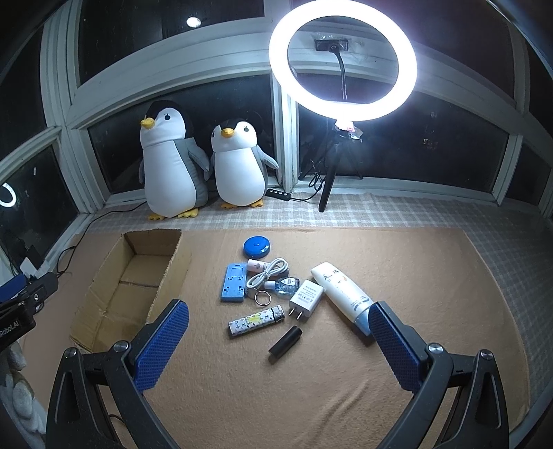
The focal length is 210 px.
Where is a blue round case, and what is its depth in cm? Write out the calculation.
Position in the image: (257, 247)
Edges: (243, 247), (270, 247)
Apparent span = 270 - 243 = 27 px
True span ≈ 5.0 cm
Depth = focal length × true span / apparent span = 210 × 5.0 / 27 = 38.9 cm
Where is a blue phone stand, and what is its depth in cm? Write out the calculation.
Position in the image: (233, 283)
Edges: (223, 281), (246, 283)
Apparent span = √((246 - 223)² + (283 - 281)²) = 23 px
True span ≈ 3.9 cm
Depth = focal length × true span / apparent span = 210 × 3.9 / 23 = 35.6 cm
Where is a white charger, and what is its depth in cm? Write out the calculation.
Position in the image: (305, 299)
Edges: (294, 316), (317, 284)
Apparent span = √((317 - 294)² + (316 - 284)²) = 39 px
True span ≈ 5.9 cm
Depth = focal length × true span / apparent span = 210 × 5.9 / 39 = 31.8 cm
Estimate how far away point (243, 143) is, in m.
0.420
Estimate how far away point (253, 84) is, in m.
0.411
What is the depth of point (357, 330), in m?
0.275
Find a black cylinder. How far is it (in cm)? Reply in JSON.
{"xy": [286, 341], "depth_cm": 25.9}
